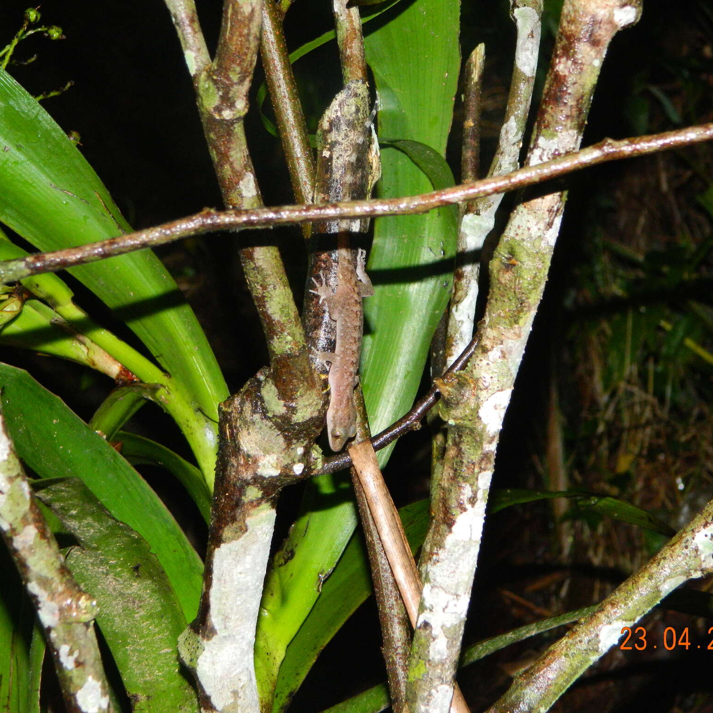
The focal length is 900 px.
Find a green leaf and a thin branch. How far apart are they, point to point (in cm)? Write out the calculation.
Green leaf: at (99, 473), depth: about 38.2 cm
Thin branch: at (471, 113), depth: about 39.3 cm
Gap in the image plane: about 22.4 cm
Depth gap = 39.3 - 38.2 = 1.1 cm
Distance = sqrt(gap in the image plane^2 + depth gap^2) = sqrt(22.4^2 + 1.1^2) = 22.4 cm
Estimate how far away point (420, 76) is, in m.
0.381
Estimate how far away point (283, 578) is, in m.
0.393
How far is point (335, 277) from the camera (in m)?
0.312
